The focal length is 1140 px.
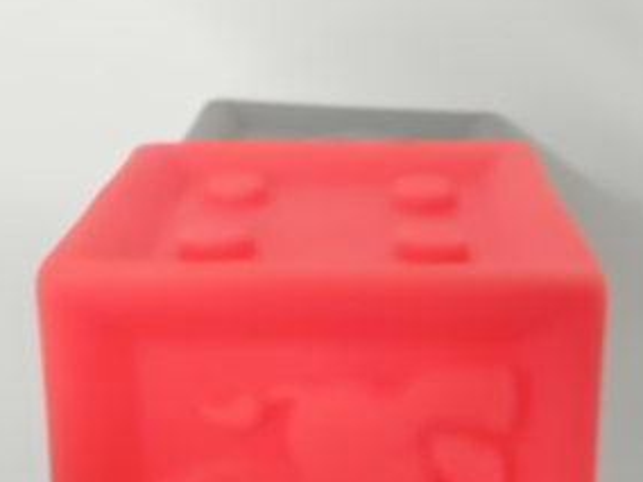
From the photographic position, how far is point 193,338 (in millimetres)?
108

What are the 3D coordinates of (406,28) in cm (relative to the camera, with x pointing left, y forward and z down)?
(-1.5, 20.4, -3.8)

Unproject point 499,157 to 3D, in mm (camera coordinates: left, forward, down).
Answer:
(-23, 150, -11)

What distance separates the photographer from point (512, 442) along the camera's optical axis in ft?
0.362

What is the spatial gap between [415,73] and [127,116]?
53 mm

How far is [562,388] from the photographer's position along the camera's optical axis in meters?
0.109

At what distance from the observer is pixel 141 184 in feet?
0.447

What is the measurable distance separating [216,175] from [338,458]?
0.146ft

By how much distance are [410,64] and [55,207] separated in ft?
0.233

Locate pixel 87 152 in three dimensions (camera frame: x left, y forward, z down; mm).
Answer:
(43, 213, -16)

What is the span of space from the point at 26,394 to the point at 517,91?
0.364 ft

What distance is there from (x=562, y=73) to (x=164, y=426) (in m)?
0.121

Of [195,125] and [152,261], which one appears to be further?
[195,125]

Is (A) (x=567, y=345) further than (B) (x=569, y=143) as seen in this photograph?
No

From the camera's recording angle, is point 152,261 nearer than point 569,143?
Yes

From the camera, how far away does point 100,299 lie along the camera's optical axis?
0.107 metres

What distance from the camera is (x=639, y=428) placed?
22.4cm

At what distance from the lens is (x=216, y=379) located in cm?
11.0

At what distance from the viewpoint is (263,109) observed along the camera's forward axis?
209 mm

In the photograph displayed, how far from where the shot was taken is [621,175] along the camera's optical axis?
0.210 meters
